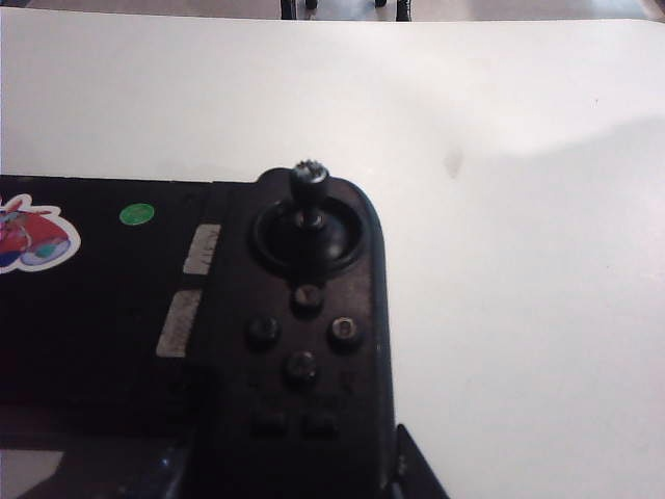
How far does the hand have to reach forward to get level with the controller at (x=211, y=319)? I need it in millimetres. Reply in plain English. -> The forward offset of the controller at (x=211, y=319) from the gripper's fingertips along the gripper's axis is 24 millimetres.
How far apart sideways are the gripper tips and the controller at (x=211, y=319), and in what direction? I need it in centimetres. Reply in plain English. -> For the fingers to line up with the controller at (x=211, y=319), the hand should shift 2.2 centimetres to the left.
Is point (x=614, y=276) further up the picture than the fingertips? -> Yes.
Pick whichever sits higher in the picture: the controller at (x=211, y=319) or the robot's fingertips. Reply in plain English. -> In the picture, the controller at (x=211, y=319) appears higher than the robot's fingertips.
